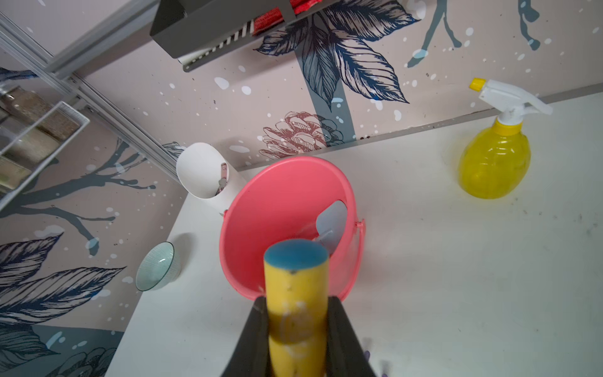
Measured from the camera, pixel (x=390, y=304) is 34.9cm away.
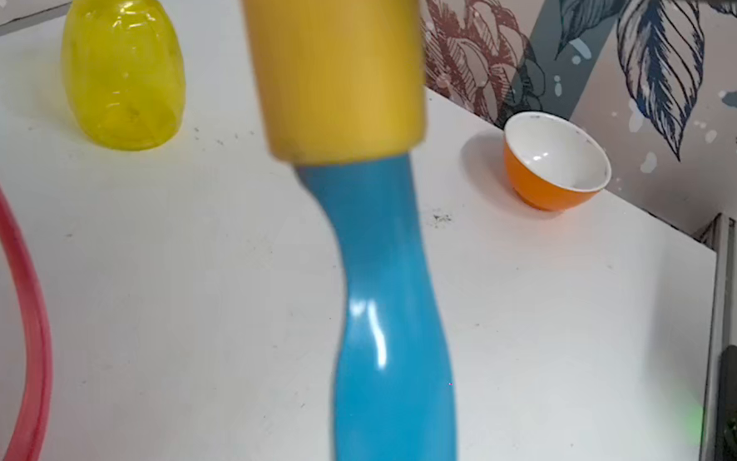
Measured from the camera, pixel (x=685, y=56) is 58.6cm away.
